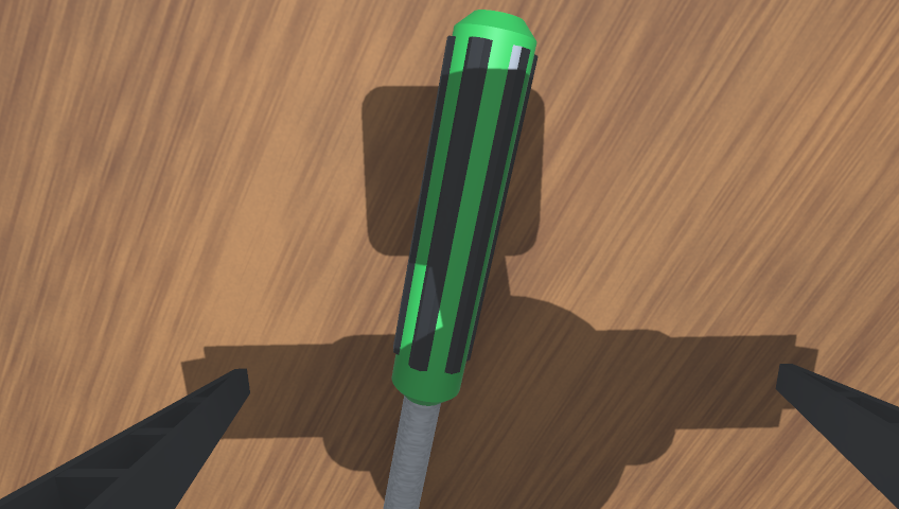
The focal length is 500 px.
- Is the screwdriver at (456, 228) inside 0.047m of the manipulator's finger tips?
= Yes
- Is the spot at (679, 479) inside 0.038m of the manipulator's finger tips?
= No
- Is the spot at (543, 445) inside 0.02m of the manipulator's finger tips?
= No
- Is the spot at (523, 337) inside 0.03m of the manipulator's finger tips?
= Yes
